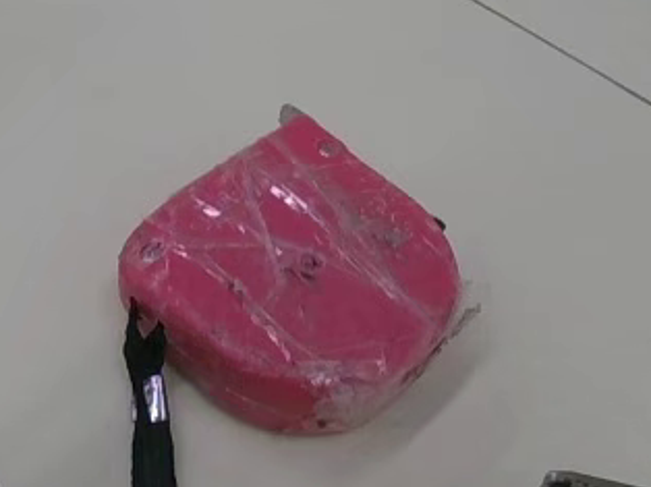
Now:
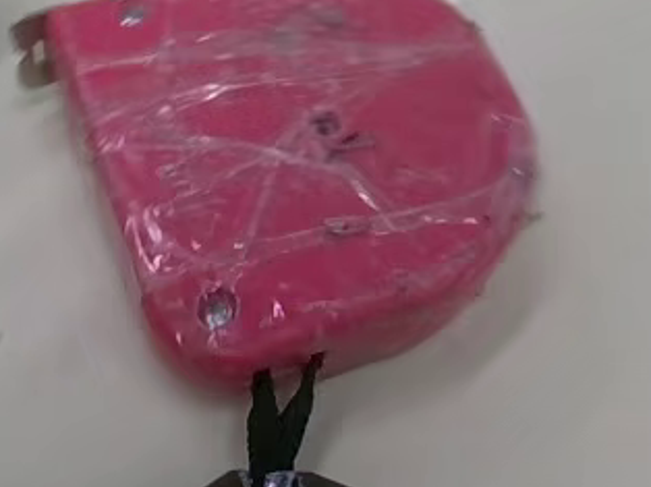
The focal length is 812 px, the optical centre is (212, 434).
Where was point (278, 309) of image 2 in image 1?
moved
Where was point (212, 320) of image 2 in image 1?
moved
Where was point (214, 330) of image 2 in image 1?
moved
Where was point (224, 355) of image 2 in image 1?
moved
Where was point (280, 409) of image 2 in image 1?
on the gripper
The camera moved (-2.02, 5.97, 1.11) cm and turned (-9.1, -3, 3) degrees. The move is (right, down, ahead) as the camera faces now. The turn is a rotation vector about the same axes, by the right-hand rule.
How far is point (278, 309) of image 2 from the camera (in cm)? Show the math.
Same point in image 1: it moved, so can't triangulate
Depth by eye ≈ 9.5 cm
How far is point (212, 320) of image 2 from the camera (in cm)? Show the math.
Same point in image 1: it moved, so can't triangulate
Depth by eye ≈ 9.5 cm
